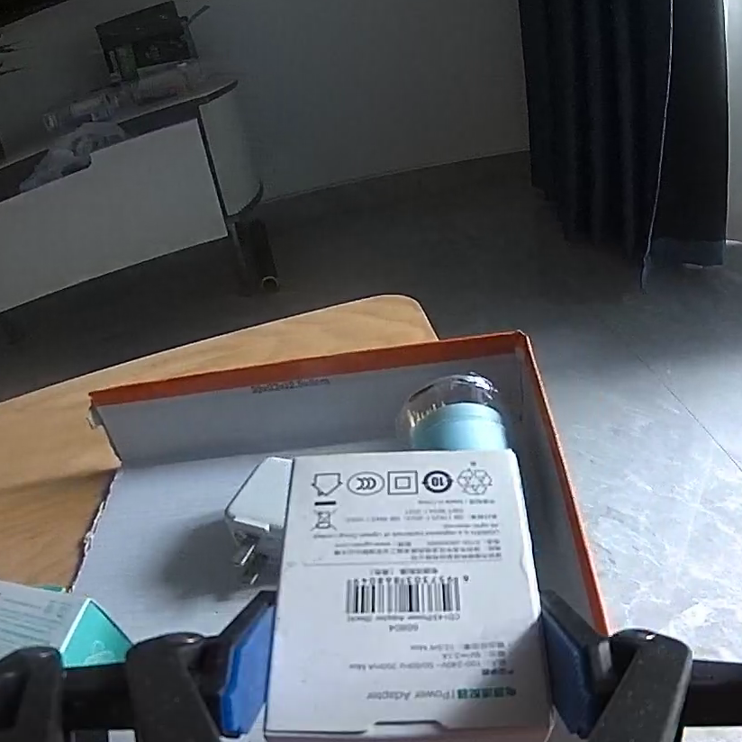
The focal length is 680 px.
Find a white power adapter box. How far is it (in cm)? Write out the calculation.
Pixel: (406, 629)
Edges: (276, 612), (538, 606)
Apparent size = sqrt((538 - 276)^2 + (612 - 606)^2) = 262 px
Real size ≈ 5.0 cm
Depth = focal length * real size / apparent size = 680 * 5.0 / 262 = 13.0 cm
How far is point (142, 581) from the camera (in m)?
0.288
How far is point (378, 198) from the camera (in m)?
1.576
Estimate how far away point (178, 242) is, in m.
1.129
